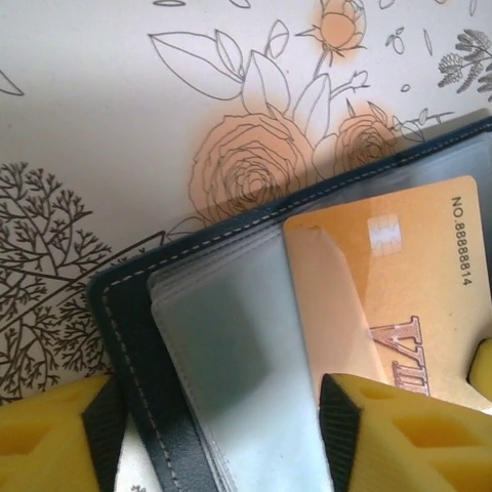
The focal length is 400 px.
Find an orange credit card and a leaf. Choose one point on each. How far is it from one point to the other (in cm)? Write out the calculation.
Orange credit card: pixel (392, 263), depth ≈ 10.5 cm
Leaf: pixel (192, 56), depth ≈ 9.7 cm
Difference across the image ≈ 7.3 cm
Depth difference = 10.5 - 9.7 = 0.8 cm
Straight-line distance = sqrt(difference across the image^2 + depth difference^2) = sqrt(7.3^2 + 0.8^2) = 7.3 cm
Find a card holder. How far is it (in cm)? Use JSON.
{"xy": [194, 450], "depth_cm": 9.8}
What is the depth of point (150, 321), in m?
0.092
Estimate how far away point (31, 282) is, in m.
0.085
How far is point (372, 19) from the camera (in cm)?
12.1
